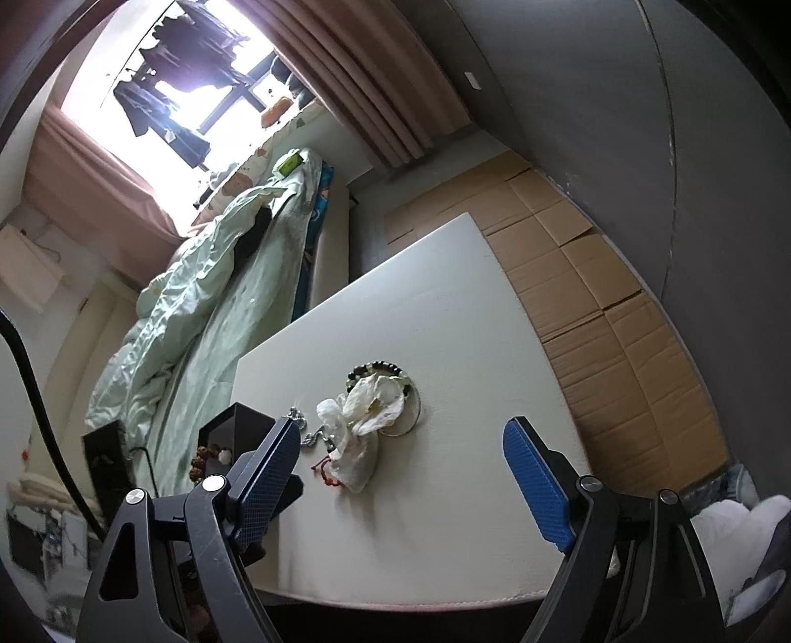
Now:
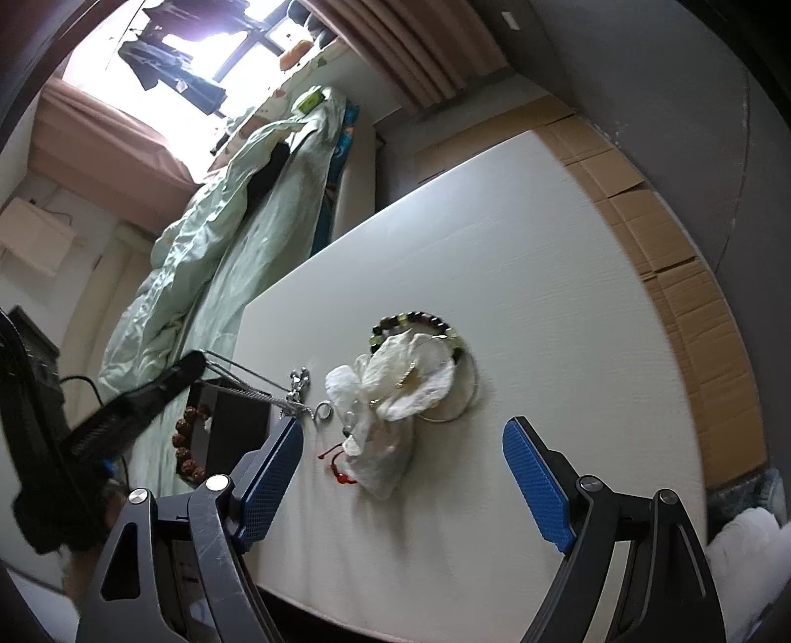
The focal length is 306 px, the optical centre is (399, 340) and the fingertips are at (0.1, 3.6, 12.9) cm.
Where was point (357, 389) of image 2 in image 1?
[339, 415]
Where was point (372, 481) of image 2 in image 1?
[349, 479]
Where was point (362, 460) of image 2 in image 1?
[342, 466]
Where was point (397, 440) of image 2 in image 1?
[365, 449]
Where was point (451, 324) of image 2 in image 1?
[403, 369]
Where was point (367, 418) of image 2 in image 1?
[346, 435]
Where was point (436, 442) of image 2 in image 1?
[394, 451]
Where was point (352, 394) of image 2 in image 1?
[335, 418]
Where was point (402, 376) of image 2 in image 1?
[368, 405]
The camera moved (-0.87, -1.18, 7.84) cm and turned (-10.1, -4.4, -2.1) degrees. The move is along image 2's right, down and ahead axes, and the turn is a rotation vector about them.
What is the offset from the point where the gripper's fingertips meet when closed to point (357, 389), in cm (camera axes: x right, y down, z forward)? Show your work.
Match in image 1: (339, 415)
Lens distortion: too large to triangulate
Estimated depth ~ 16.9 cm
Right of the camera = (x - centre x) * depth / focal length = (357 - 399) * 16.9 / 306 = -2.3 cm
Down from the camera = (y - centre y) * depth / focal length = (389 - 340) * 16.9 / 306 = 2.7 cm
Offset = (right, down, depth) - fingertips = (-2.3, 2.7, 16.9) - (0.1, 3.6, 12.9) = (-2.4, -0.9, 4.0) cm
Would closing now pinch that exact spot? no
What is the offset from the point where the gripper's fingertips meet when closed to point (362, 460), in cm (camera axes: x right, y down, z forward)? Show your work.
Match in image 1: (342, 466)
Lens distortion: small
Without the rotation = (342, 466) rotated by (10.1, 4.4, 2.1) degrees = (365, 404)
Shift in y = 404 - 460 = -56 px
Pixels from centre = 404 - 340 = 64 px
Depth = (focal length * move down - pixels from centre * move ahead) / shift = (306 * (-1.18) - 64 * 7.84) / (-56) = (-361.08 - 501.76) / (-56) = -862.84 / (-56) = 15.4 cm
Right of the camera ~ -2.0 cm
Down from the camera ~ 6.4 cm
Offset = (right, down, depth) - fingertips = (-2.0, 6.4, 15.4) - (0.1, 3.6, 12.9) = (-2.1, 2.8, 2.5) cm
Would closing now pinch that exact spot? no
